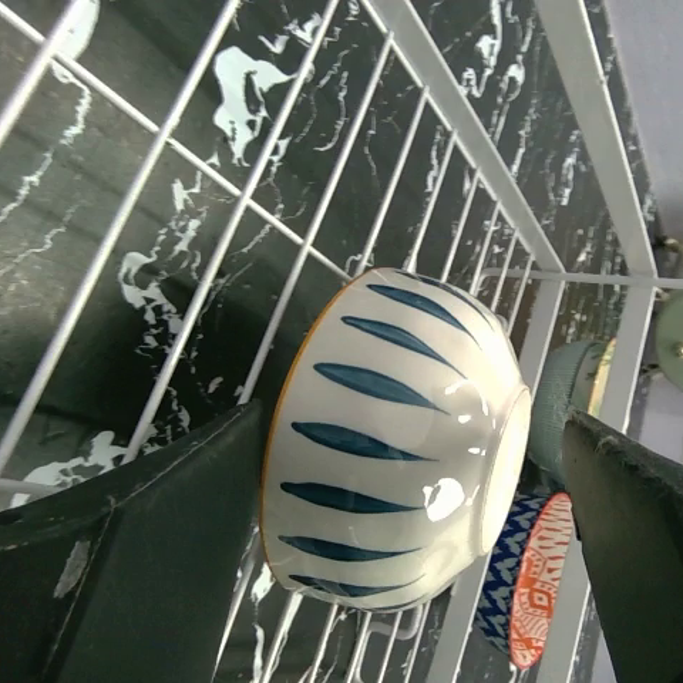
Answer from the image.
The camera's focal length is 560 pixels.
1. To get the white bowl at pixel (397, 447) onto the dish rack at pixel (407, 41), is the required image direction down or up?
Up.
2. to bring the dish rack at pixel (407, 41) to the white bowl at pixel (397, 447), closer to camera or farther from camera?
Closer.
